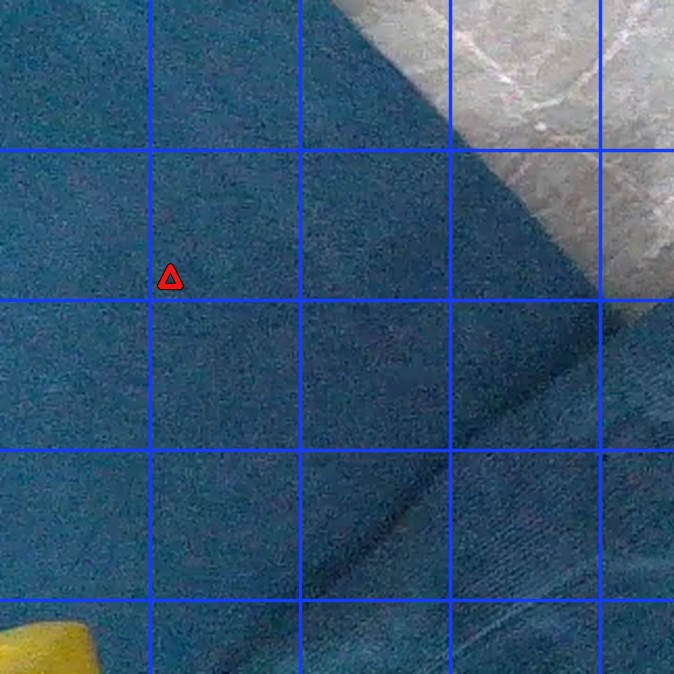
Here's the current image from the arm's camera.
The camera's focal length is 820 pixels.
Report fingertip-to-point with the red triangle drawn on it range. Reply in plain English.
Around 6.3 cm, I'd say.

